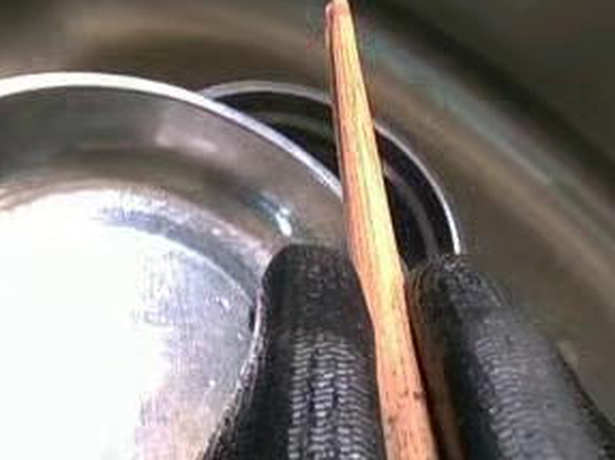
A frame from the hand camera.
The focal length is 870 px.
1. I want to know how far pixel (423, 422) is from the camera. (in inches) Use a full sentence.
Pixel (423, 422) is at a depth of 2.9 in.
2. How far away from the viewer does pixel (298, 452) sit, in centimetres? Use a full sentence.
The estimated depth of pixel (298, 452) from the camera is 6.3 cm.
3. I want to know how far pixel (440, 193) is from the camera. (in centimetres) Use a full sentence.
Looking through the camera, pixel (440, 193) is about 38.4 cm away.
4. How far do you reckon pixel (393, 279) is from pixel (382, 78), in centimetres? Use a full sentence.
A straight line from pixel (393, 279) to pixel (382, 78) would be 33.5 cm long.
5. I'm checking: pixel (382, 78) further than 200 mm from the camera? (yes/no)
Yes.
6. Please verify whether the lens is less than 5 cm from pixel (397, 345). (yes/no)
No.
